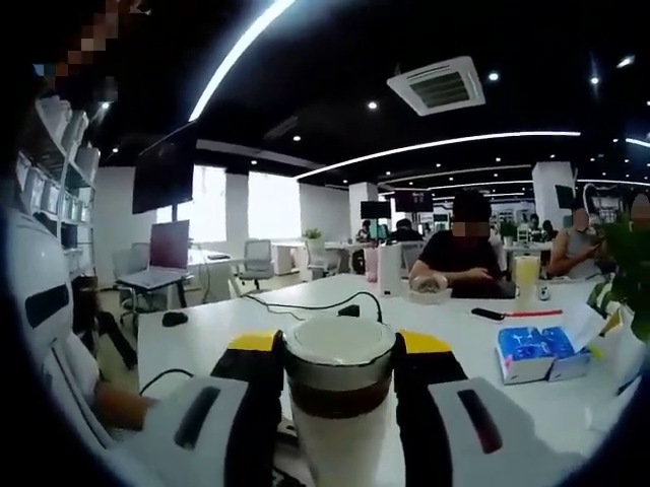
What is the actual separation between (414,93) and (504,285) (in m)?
2.246

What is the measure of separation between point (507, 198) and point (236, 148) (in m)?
6.974

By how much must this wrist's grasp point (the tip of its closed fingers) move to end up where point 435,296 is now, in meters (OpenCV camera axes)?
(0.350, 0.168, 0.578)

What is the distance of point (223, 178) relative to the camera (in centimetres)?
437.9

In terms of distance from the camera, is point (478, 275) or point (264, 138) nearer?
point (478, 275)

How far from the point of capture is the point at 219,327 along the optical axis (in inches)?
21.30

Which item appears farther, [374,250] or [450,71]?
[450,71]

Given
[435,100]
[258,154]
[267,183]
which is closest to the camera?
[435,100]

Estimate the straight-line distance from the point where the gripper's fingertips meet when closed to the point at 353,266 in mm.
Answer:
3824

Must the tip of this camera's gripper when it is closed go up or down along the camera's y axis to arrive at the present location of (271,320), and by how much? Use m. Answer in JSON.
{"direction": "down", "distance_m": 0.217}

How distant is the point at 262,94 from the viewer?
247.9 cm

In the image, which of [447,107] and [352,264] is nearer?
[447,107]

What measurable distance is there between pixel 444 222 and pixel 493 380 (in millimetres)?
5268

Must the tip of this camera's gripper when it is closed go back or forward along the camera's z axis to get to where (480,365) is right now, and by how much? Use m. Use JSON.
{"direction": "forward", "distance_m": 0.174}

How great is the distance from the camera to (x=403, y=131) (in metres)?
3.621

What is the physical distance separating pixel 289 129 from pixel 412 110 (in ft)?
7.430

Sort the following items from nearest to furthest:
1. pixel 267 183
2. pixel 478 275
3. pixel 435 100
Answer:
pixel 478 275 < pixel 435 100 < pixel 267 183

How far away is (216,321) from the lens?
584 millimetres

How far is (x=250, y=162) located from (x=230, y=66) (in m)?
3.716

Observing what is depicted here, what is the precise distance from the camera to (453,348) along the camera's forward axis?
394 millimetres

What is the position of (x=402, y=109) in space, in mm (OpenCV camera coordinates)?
(1052, -2029, 2869)

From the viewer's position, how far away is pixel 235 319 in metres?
0.617

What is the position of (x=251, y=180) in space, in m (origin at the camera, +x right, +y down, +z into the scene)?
(-2.150, -1.411, 4.967)

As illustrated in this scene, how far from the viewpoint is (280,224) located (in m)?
5.515

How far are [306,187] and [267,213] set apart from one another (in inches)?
57.19

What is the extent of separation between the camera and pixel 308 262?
3783 mm

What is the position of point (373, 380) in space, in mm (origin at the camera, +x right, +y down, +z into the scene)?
(16, 64, 77)
